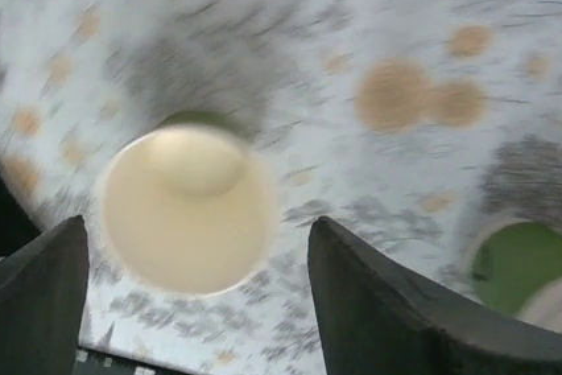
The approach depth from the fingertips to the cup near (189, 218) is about 8.3 cm.
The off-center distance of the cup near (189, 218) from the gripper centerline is 0.5 cm to the left.
